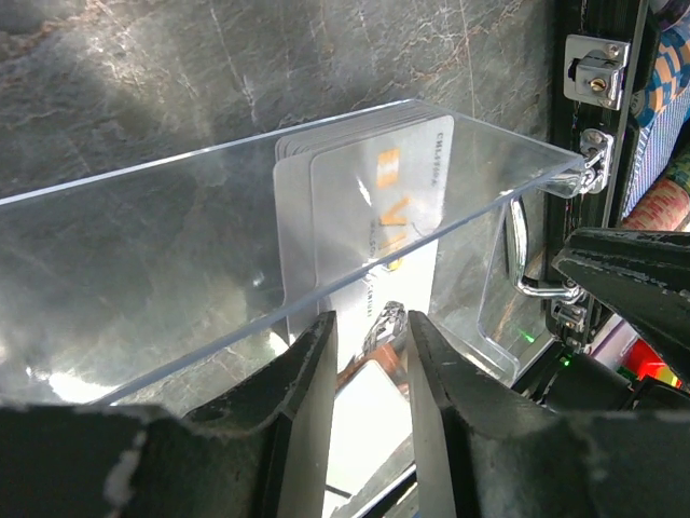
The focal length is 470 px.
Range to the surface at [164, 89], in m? 0.107 meters
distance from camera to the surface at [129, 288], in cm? 12.5 centimeters
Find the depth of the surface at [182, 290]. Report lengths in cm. 13.6 centimeters
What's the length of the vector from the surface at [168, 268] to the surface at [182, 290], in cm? 0.9 centimeters
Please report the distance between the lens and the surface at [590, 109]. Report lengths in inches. 7.4 inches
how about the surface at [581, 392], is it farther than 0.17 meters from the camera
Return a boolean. True
